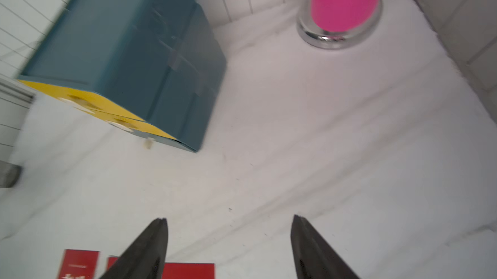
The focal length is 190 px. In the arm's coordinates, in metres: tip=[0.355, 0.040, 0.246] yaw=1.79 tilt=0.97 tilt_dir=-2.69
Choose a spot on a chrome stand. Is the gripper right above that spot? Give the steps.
Chrome stand: pixel (342, 40)
Where the gripper would land: (276, 226)
Gap right in the image ≈ 0.154 m
Gap up in the image ≈ 0.290 m
Image right, in the arm's axes = (cos(yaw), sin(yaw)) = (cos(1.79), sin(1.79)) = (-0.217, 0.976)
Image up, in the arm's axes = (-sin(yaw), cos(yaw)) = (-0.976, -0.217)
Move = gap right × image right + gap up × image up = 0.154 × (-0.217, 0.976) + 0.290 × (-0.976, -0.217) = (-0.316, 0.087) m
Target = tip + move = (0.355, 0.040) + (-0.316, 0.087) = (0.039, 0.127) m
Length of the move = √((-0.316)² + 0.087²) = 0.328 m
Lined up (within 0.02 m)? 0.328 ≥ 0.02, so no
